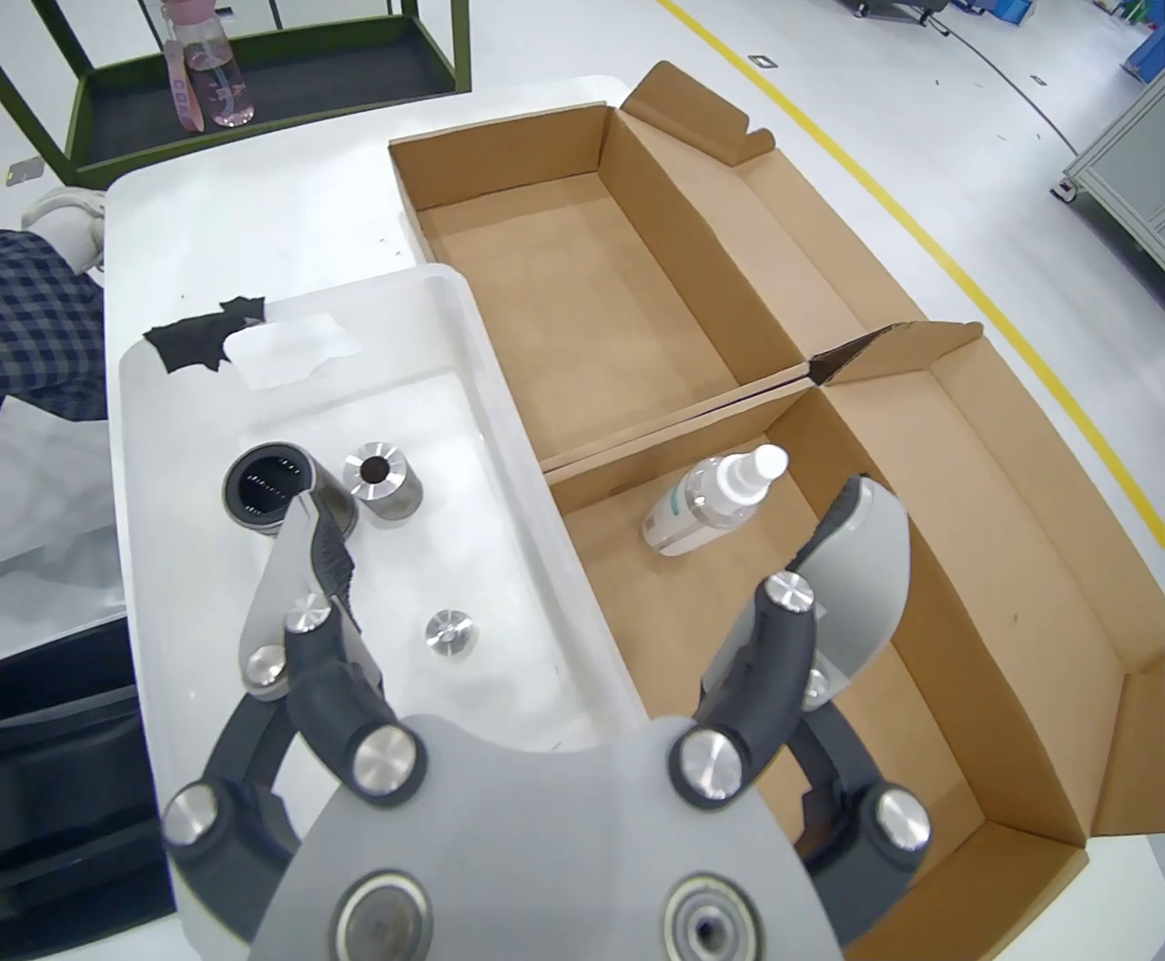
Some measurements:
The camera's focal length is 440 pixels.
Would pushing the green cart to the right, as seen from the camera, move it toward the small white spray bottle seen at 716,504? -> yes
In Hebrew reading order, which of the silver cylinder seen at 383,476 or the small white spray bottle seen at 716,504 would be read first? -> the small white spray bottle
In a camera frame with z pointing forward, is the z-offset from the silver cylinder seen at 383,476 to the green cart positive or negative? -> positive
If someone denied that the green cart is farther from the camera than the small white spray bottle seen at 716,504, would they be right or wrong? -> wrong
